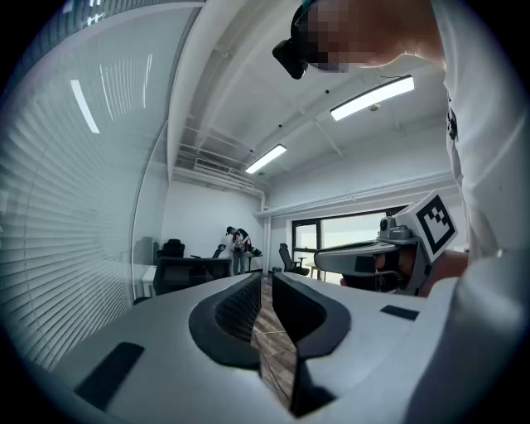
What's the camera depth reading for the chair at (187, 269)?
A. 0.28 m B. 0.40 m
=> B
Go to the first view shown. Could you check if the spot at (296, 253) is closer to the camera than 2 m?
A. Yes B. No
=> B
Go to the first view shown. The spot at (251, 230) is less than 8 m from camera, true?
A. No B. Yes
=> B
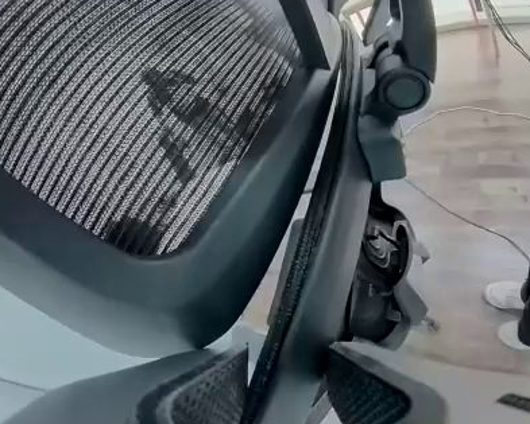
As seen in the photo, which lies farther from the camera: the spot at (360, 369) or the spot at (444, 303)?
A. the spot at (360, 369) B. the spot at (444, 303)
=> B
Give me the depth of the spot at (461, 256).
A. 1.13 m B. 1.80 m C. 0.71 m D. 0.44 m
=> C
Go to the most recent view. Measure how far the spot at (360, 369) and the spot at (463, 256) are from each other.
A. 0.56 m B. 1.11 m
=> B
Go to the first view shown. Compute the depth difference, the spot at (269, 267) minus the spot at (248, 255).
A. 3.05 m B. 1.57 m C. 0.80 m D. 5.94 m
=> C
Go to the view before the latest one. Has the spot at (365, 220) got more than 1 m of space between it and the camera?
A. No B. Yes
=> B
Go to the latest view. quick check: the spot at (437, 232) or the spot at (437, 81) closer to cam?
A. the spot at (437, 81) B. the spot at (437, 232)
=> B
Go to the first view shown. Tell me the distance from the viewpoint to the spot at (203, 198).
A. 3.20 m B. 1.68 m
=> A
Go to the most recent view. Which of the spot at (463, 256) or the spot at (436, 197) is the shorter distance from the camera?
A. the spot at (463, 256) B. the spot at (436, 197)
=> A
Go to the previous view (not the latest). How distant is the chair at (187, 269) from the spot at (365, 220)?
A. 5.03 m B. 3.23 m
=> B
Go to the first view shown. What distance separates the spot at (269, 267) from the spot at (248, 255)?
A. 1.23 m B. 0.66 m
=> A
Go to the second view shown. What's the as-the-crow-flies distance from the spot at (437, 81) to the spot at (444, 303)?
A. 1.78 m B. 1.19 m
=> A
